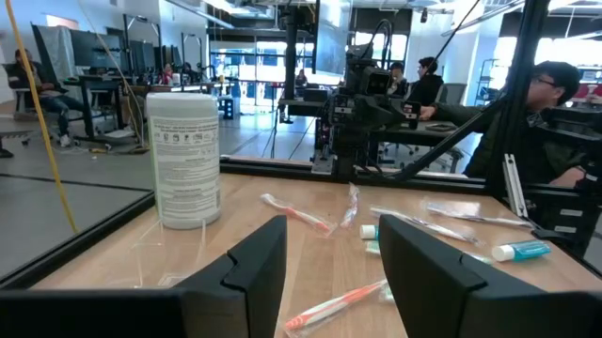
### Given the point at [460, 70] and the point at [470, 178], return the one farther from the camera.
It would be the point at [460, 70].

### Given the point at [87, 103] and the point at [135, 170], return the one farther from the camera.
It would be the point at [87, 103].

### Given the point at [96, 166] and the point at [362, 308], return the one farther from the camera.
It would be the point at [96, 166].

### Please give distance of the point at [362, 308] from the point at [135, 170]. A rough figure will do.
Approximately 343 cm.

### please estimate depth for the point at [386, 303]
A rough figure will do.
Looks like 35 cm.

